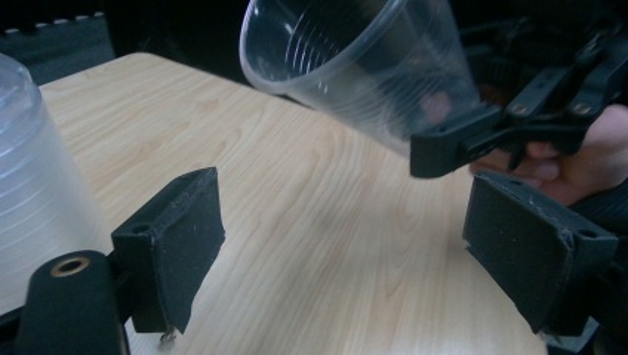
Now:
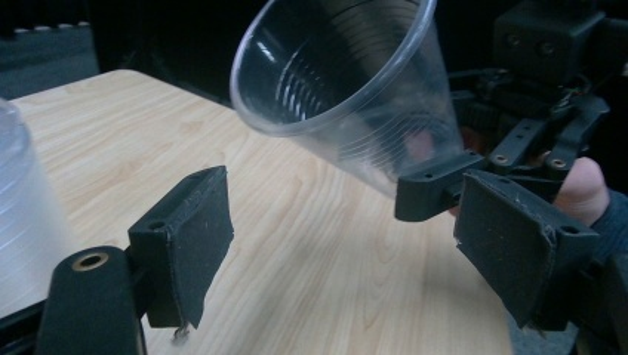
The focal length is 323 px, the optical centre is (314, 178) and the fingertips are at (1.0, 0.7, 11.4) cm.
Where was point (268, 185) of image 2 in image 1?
[286, 159]
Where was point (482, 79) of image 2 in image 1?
[501, 31]
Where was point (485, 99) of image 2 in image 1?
[504, 52]
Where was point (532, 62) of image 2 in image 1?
[555, 6]
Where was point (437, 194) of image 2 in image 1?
[452, 149]
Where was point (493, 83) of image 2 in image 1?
[513, 34]
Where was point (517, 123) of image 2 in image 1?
[538, 72]
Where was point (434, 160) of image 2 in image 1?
[449, 116]
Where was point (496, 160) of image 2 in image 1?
[514, 111]
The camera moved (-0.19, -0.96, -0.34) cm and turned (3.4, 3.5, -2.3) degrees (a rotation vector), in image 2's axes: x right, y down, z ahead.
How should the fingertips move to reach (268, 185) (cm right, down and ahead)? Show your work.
Same point in image 1: (286, 159)
Lens distortion: small
With the camera's turn undone = (286, 159) rotated by (-3.4, -3.5, 2.3) degrees = (266, 177)
Parallax in y = 177 - 185 = -8 px, too small to triangulate
Estimated depth ~ 37.5 cm
Right of the camera = (x - centre x) * depth / focal length = (268 - 314) * 37.5 / 323 = -5.3 cm
Down from the camera = (y - centre y) * depth / focal length = (185 - 178) * 37.5 / 323 = 0.8 cm
From the fingertips = (right, down, depth) - fingertips = (-5.3, 0.8, 37.5) - (1.0, 0.7, 11.4) = (-6.3, 0.1, 26.1) cm
Between the fingers? no
